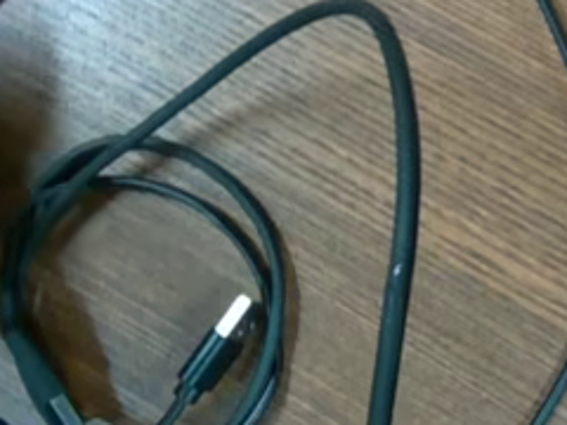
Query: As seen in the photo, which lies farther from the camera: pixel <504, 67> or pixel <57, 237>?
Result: pixel <57, 237>
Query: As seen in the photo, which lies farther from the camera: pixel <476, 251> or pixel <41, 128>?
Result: pixel <41, 128>
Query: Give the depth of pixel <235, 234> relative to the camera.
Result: 9.1 in
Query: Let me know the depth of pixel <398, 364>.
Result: 8.7 in
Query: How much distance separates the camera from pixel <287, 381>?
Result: 9.0 in
